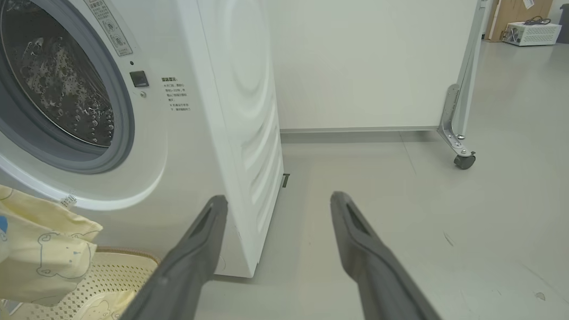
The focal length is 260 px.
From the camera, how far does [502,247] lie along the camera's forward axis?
24.44 inches

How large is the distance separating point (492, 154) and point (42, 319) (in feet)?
4.430

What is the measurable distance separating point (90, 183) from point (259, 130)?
36.0cm

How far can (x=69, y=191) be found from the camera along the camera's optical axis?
21.18 inches

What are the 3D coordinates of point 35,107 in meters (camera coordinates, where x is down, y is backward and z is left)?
(-0.110, -0.527, 0.517)

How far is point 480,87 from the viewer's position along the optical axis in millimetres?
1497

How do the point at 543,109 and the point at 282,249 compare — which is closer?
the point at 282,249

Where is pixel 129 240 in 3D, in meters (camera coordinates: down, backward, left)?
(0.177, -0.567, 0.341)

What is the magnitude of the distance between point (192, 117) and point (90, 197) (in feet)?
1.150

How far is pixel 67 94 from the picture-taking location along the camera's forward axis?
0.612 metres

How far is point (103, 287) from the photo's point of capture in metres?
0.576

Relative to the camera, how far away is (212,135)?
382 millimetres

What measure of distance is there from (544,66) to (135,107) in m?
2.406

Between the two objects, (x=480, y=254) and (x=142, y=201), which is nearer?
(x=142, y=201)

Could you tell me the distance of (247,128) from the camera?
0.523 m

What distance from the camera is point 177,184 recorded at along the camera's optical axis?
1.458ft

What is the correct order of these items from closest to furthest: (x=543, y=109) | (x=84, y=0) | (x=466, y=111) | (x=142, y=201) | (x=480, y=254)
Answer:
(x=84, y=0) < (x=142, y=201) < (x=480, y=254) < (x=466, y=111) < (x=543, y=109)

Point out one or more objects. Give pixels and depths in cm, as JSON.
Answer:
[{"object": "white box", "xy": [530, 32], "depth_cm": 214.7}]
